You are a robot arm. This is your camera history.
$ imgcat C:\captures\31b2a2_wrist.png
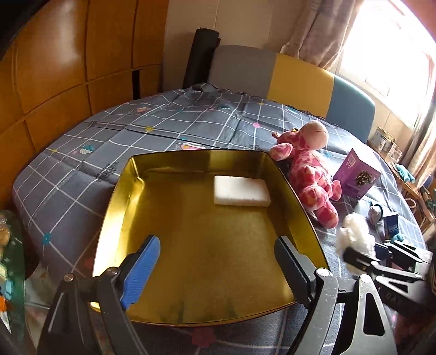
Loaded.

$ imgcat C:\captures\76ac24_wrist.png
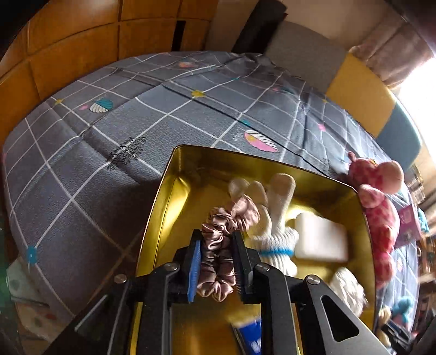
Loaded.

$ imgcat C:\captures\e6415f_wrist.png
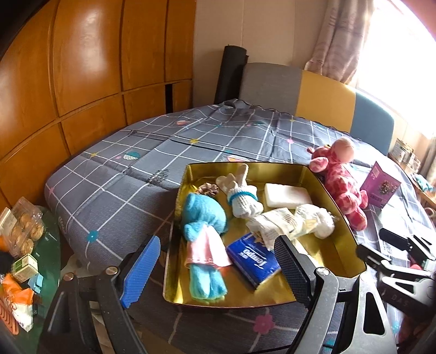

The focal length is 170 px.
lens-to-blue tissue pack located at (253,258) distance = 0.206 meters
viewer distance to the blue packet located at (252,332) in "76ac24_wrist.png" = 0.107 meters
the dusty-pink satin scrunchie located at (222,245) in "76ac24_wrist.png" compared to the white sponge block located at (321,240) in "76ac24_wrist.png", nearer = the dusty-pink satin scrunchie
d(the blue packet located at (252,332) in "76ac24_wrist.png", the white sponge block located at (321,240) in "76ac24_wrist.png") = 0.135 meters
